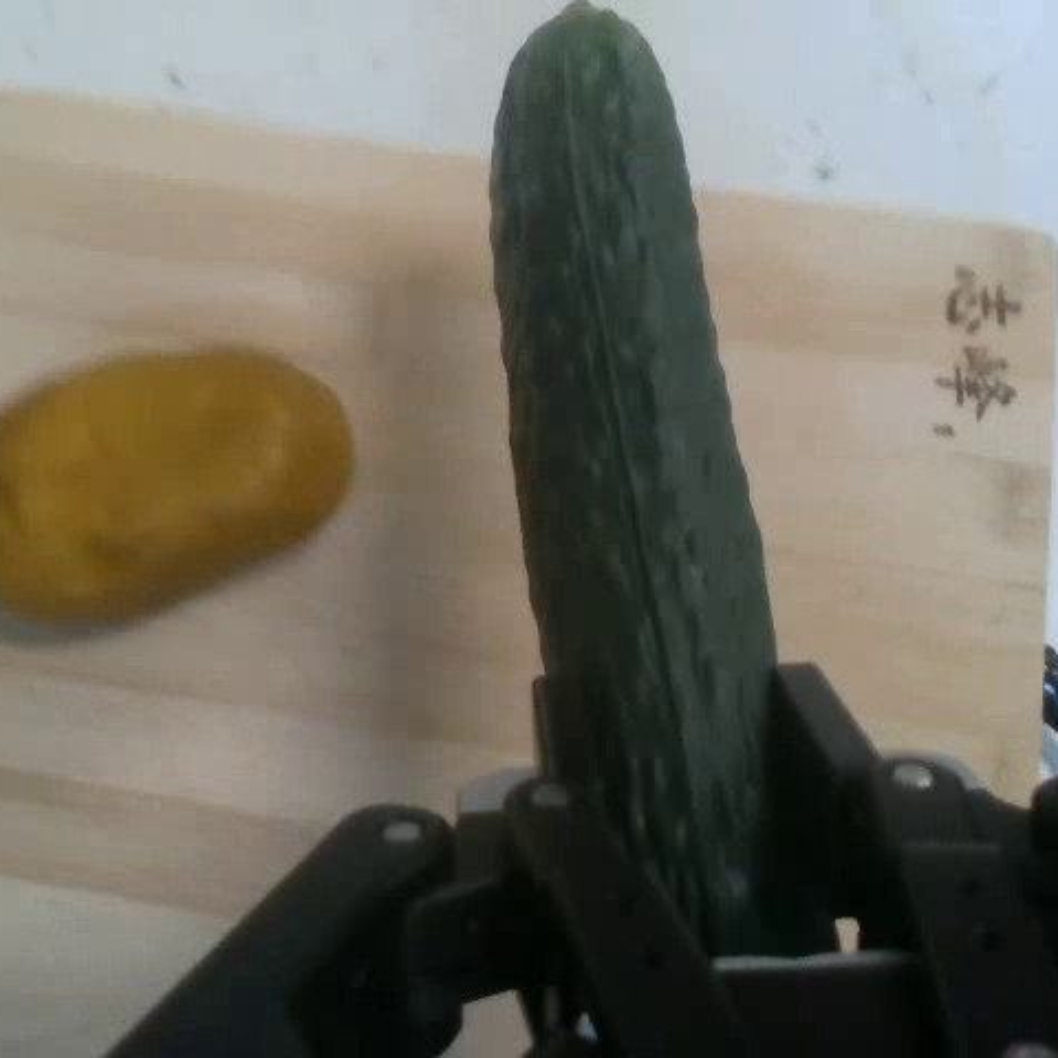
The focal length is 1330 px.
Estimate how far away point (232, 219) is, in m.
0.372
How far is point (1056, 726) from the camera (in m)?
0.331
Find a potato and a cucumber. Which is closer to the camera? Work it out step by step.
Potato: pixel (137, 479), depth ≈ 29.4 cm
Cucumber: pixel (642, 538), depth ≈ 17.7 cm
Comparison: 17.7 < 29.4
Answer: cucumber
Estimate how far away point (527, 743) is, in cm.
32.1
